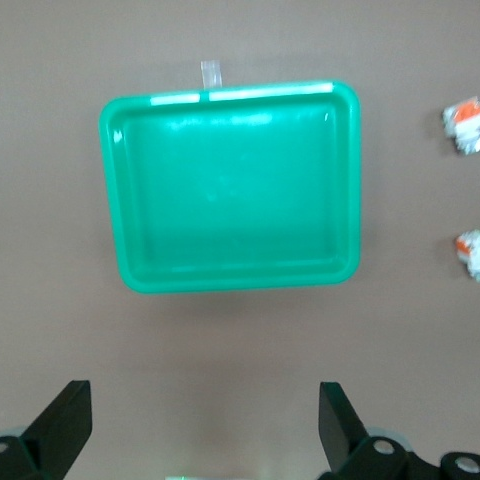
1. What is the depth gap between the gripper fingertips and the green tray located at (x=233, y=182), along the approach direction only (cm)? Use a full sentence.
In the gripper's forward direction, the gap from the tips to the green tray located at (x=233, y=182) measures 38.8cm.
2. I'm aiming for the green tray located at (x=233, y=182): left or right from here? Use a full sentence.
Relative to the gripper, the green tray located at (x=233, y=182) is on the right.
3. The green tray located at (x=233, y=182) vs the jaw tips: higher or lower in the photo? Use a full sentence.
In the photo, the green tray located at (x=233, y=182) appears higher than the jaw tips.
